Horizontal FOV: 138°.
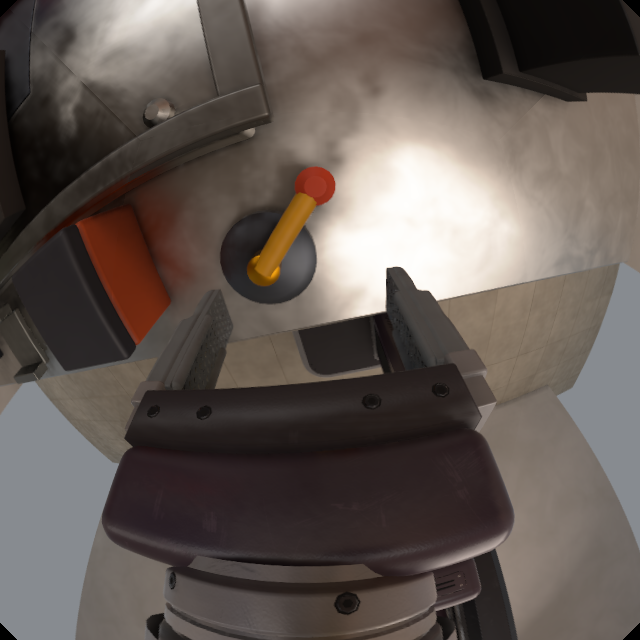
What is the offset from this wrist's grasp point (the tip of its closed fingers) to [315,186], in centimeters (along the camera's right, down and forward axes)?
(0.6, -8.1, 1.8)

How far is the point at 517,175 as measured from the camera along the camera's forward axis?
0.196 meters

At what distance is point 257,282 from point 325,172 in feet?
0.340

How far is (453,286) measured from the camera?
0.267 metres

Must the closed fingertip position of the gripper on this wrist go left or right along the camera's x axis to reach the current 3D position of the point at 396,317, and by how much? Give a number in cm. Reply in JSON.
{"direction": "right", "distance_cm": 4.8}

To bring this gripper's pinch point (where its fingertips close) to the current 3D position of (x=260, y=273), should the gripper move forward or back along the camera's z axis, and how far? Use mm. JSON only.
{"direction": "forward", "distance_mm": 53}

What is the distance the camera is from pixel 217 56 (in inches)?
3.81

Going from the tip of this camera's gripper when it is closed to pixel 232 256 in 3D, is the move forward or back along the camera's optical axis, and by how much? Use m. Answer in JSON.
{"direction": "forward", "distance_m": 0.069}

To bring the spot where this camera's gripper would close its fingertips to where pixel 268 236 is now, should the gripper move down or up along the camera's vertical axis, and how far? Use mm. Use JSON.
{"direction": "up", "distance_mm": 58}

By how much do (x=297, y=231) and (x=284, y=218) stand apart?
0.046 ft

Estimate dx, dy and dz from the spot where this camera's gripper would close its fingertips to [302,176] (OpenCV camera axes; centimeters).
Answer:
(-0.3, -8.9, 1.7)

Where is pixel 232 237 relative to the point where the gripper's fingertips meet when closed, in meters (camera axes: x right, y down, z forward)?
(-0.067, -0.059, 0.062)

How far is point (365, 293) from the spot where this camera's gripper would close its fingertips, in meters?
0.129

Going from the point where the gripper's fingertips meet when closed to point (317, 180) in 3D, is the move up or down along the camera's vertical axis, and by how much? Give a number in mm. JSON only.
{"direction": "up", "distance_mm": 85}

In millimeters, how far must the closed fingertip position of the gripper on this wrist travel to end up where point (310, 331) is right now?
888

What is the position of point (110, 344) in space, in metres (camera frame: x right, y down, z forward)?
(-0.171, 0.020, 0.169)

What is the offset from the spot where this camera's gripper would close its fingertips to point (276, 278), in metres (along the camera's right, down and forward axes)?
(-0.027, -0.022, 0.063)

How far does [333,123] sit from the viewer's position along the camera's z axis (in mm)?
179

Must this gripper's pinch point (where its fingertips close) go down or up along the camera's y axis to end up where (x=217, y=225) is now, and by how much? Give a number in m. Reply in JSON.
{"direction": "up", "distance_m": 0.075}

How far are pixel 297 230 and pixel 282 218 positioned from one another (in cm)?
1.5
